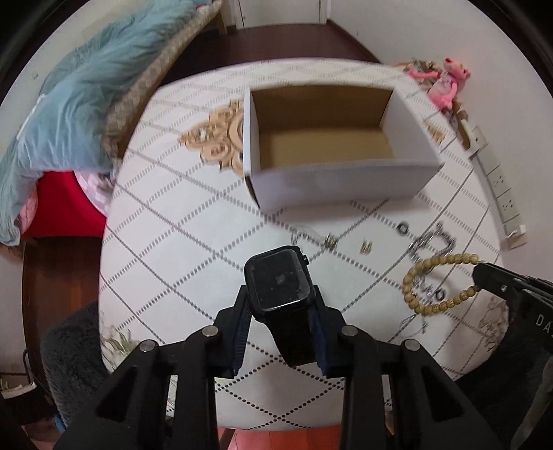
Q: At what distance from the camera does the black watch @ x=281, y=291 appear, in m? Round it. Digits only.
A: 0.10
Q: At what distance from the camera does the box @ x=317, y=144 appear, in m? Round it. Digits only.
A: 0.24
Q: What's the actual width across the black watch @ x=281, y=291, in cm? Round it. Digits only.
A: 3
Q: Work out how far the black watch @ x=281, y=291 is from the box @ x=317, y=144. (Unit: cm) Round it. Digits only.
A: 20
